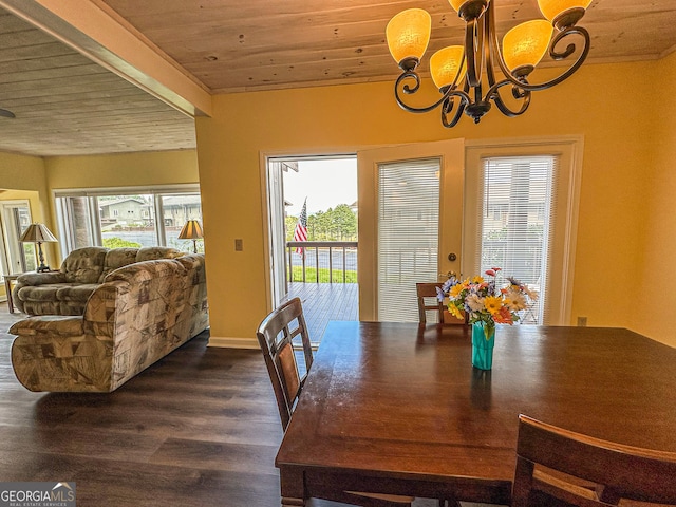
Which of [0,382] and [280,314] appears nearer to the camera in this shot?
[280,314]

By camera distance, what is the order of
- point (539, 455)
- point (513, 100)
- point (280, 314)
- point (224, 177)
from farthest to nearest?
point (224, 177) > point (513, 100) > point (280, 314) > point (539, 455)

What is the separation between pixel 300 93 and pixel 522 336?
2.54 meters

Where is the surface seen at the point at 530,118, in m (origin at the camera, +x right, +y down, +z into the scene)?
(1.56, -1.09, 2.36)

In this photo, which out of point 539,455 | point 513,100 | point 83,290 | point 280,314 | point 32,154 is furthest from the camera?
point 32,154

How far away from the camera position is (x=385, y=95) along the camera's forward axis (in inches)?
99.2

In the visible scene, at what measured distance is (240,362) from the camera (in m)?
2.71

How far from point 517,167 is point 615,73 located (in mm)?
939

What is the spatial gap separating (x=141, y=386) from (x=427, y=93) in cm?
335

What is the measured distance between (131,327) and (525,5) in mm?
3395

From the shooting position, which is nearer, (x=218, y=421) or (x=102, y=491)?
(x=102, y=491)

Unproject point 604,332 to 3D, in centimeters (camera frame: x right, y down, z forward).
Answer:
(141, 42, 155)

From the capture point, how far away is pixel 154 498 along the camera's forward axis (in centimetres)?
140

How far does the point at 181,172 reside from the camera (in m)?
4.74

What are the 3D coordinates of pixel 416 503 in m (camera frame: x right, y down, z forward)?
(0.36, 1.15, 1.34)

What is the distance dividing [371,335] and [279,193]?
93.2 inches

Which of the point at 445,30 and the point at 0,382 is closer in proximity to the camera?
the point at 445,30

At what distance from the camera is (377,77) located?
8.13 ft

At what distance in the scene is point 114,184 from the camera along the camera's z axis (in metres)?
4.88

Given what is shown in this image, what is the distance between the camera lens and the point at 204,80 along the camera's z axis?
254 centimetres

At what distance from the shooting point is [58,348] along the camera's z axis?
2.12m

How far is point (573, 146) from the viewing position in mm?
2320

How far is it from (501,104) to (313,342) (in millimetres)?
2676
